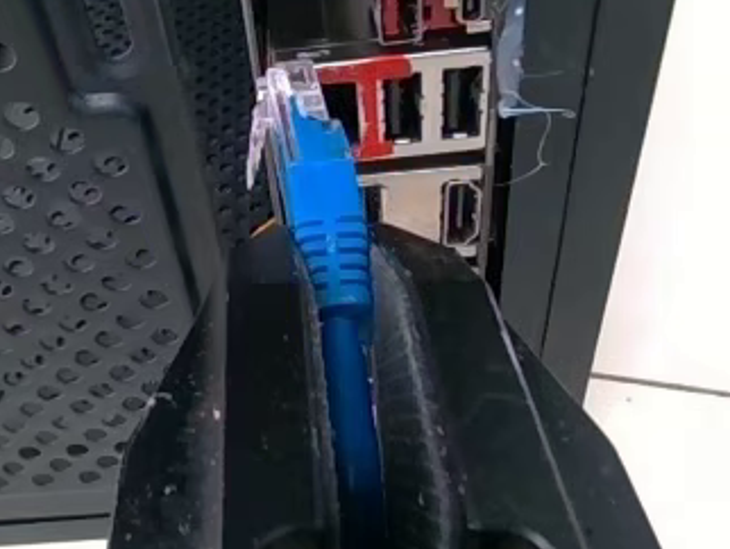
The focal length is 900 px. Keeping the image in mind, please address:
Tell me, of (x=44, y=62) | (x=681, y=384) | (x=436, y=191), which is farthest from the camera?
(x=681, y=384)

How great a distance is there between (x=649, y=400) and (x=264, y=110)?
147 millimetres

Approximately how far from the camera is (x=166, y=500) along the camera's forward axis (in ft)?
0.207

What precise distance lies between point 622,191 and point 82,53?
8.6 centimetres

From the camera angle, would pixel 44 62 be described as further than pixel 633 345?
No

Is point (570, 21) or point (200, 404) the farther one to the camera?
point (570, 21)

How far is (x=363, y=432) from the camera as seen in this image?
0.081 meters

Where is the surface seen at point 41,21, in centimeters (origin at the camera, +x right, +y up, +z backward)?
(-4.2, 3.3, -11.0)

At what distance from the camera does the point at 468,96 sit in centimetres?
13.0

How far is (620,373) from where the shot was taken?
23.7cm

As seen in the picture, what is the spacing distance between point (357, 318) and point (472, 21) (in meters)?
0.052

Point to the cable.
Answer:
(323, 227)

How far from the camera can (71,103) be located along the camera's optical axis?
0.119 metres

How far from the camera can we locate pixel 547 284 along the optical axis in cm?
16.3

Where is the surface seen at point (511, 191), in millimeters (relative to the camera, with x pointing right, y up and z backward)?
(23, 13, -146)

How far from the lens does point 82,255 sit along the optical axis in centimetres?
14.2

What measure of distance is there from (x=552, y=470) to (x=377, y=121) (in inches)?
2.94

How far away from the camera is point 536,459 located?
0.067 metres
